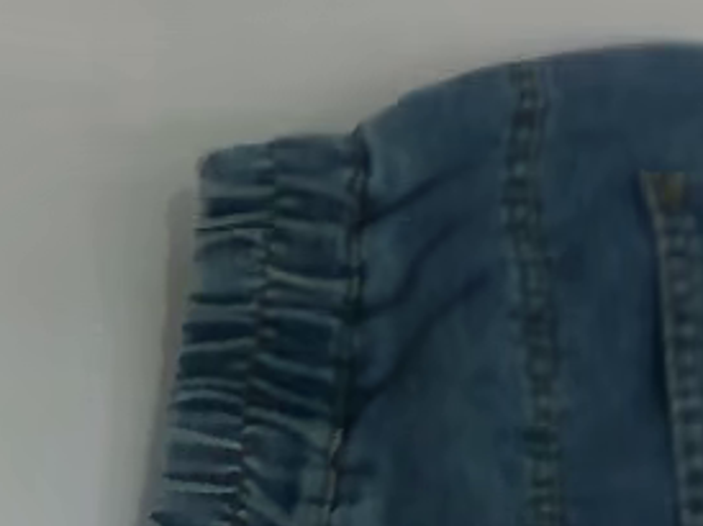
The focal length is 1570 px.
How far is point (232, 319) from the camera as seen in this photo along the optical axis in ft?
1.205

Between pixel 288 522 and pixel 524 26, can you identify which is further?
pixel 524 26

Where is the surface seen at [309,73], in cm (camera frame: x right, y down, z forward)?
(-1.2, -5.1, 43.0)

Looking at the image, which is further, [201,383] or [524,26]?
[524,26]

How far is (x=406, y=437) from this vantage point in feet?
1.216

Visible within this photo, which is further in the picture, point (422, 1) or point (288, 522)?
point (422, 1)

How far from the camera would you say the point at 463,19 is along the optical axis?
0.453m

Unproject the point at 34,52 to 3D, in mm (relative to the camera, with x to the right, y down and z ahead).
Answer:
(-82, -54, 409)

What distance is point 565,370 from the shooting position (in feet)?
1.295

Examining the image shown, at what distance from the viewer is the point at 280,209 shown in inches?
14.73

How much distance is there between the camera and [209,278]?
367 mm

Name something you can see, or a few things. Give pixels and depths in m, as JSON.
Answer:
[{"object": "waistband", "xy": [247, 524], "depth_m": 0.351}, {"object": "pants", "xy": [694, 499], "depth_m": 0.393}]

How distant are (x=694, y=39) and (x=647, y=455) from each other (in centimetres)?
14.0

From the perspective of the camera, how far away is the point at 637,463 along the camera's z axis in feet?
1.284

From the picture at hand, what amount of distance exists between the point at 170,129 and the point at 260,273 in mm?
59

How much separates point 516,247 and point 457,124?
35 mm

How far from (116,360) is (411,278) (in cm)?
7.5

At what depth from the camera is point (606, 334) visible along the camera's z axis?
403 millimetres
